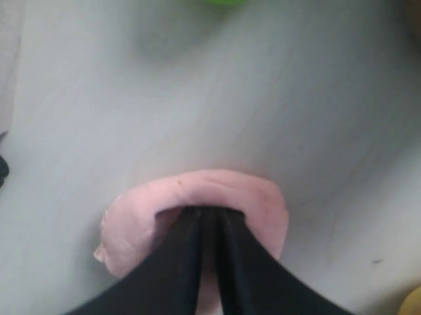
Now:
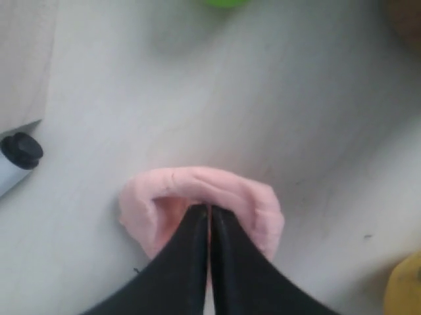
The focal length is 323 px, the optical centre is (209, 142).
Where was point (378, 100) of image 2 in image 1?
[395, 106]
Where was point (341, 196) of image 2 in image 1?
[348, 217]
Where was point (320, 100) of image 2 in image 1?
[327, 106]
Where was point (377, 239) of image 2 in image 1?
[388, 264]
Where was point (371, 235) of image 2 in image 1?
[379, 261]
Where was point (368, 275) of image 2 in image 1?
[376, 304]
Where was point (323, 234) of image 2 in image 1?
[327, 260]
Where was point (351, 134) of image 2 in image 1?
[363, 146]
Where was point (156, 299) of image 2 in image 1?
on the gripper
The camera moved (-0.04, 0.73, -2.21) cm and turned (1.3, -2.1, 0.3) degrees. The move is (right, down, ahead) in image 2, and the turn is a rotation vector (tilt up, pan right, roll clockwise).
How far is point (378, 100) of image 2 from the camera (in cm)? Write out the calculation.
Match in image 1: (395, 106)
Lens distortion: small
Without the rotation = (395, 106) rotated by (-1.3, 2.1, -0.3) degrees = (410, 112)
Disparity in x = 410 − 378 = 32 px
Pixels from centre = 410 − 209 = 201 px
Depth = (focal length × move right − pixels from centre × move ahead) / disparity = (323 × (-0.04) − 201 × (-2.21)) / 32 = (-12.92 − (-444.21)) / 32 = 431.29 / 32 = 13.5 cm
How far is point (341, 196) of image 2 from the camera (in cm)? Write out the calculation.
Match in image 1: (348, 217)
Lens distortion: small
Without the rotation = (348, 217) rotated by (-1.3, 2.1, -0.3) degrees = (364, 225)
Disparity in y = 225 − 196 = 29 px
Pixels from centre = 225 − 142 = 83 px
Depth = (focal length × move down − pixels from centre × move ahead) / disparity = (323 × 0.73 − 83 × (-2.21)) / 29 = (235.79 − (-183.43)) / 29 = 419.22 / 29 = 14.5 cm
